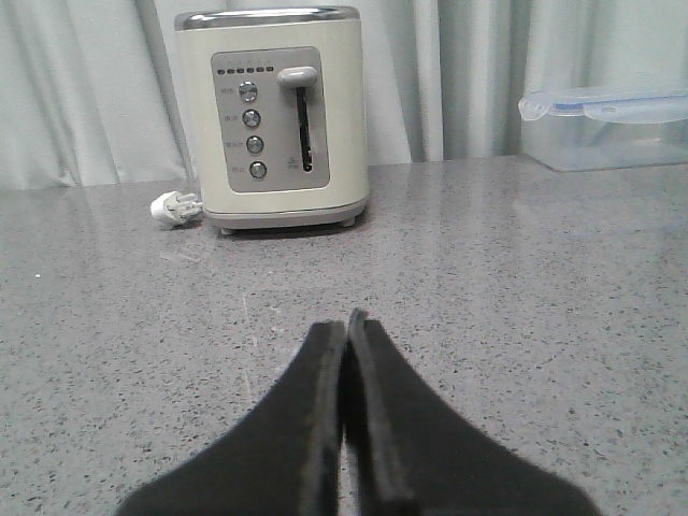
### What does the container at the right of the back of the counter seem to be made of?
It seems to be made of clear plastic.

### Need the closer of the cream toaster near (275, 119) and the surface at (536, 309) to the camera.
The surface at (536, 309) is nearer.

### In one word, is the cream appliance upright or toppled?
Upright

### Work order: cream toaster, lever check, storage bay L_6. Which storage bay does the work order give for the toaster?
Bay L_6

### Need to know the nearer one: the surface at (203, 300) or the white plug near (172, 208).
That's the surface at (203, 300).

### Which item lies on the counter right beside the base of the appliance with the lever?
A bundled white cord or plug lies next to it.

